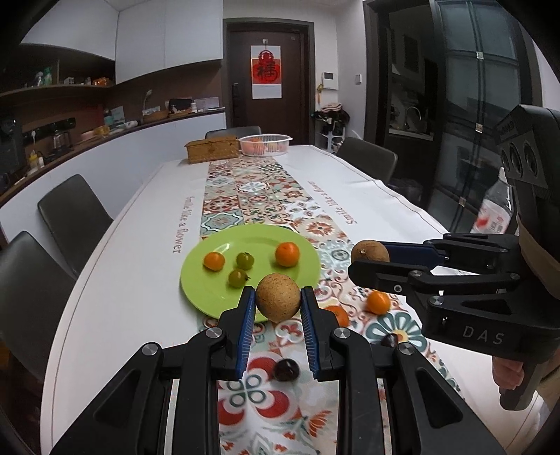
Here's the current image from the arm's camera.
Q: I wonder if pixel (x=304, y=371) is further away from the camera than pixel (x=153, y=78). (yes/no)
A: no
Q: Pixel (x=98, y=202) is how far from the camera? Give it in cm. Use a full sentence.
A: The distance between the lens and pixel (x=98, y=202) is 82 cm.
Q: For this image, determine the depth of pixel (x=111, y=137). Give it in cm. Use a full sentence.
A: Pixel (x=111, y=137) sits 111 cm from the camera.
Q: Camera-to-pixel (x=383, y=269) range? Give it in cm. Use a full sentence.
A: Looking through the camera, pixel (x=383, y=269) is about 12 cm away.
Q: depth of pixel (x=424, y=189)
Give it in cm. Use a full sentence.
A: The scene depth at pixel (x=424, y=189) is 131 cm.
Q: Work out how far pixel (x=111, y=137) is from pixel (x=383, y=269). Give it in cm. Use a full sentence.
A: The 3D distance between pixel (x=111, y=137) and pixel (x=383, y=269) comes to 181 cm.
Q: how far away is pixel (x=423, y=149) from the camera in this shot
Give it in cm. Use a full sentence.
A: Relative to the camera, pixel (x=423, y=149) sits at a depth of 196 cm.
